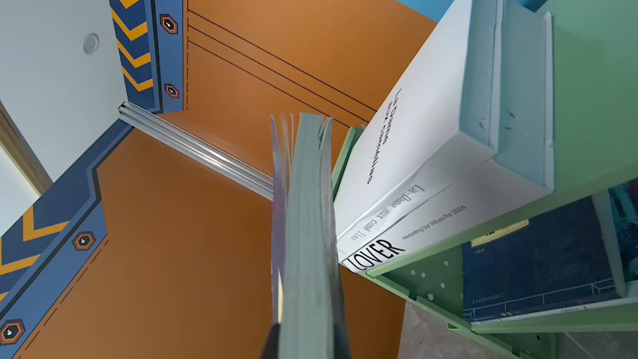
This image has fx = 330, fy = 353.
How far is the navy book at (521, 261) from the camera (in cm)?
37.2
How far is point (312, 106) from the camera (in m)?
0.724
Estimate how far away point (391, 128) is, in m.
0.318
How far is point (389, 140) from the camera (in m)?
0.310
